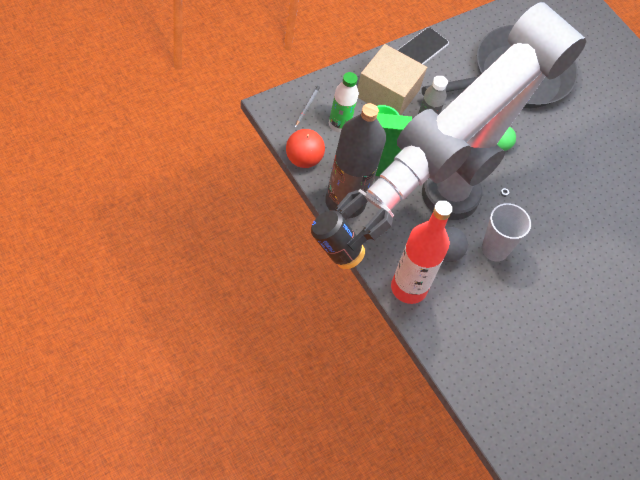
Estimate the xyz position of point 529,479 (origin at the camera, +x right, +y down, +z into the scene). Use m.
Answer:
(0.388, 0.444, 1.830)

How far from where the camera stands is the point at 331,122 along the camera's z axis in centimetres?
217.2

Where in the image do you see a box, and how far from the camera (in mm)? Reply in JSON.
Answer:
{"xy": [391, 79], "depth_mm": 2173}

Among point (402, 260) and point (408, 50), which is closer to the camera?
point (402, 260)

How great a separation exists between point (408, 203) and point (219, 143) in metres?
1.131

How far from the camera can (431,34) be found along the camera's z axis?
235.8cm

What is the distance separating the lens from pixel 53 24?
325.8 centimetres

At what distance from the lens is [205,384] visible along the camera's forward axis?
268.5 cm

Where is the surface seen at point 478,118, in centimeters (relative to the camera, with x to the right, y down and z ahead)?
(29.3, -22.4, 182.4)

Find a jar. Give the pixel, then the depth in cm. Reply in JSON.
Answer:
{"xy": [336, 239], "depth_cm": 179.8}

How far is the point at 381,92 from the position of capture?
2183 millimetres

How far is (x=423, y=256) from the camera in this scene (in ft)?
5.999

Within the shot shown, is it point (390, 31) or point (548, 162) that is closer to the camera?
point (548, 162)

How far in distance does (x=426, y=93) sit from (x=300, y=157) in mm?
315

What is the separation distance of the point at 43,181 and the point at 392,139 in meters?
1.344

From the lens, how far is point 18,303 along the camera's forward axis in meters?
2.738

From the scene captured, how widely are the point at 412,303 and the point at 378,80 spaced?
514 mm

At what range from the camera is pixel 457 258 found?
2010mm

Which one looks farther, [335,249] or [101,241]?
[101,241]
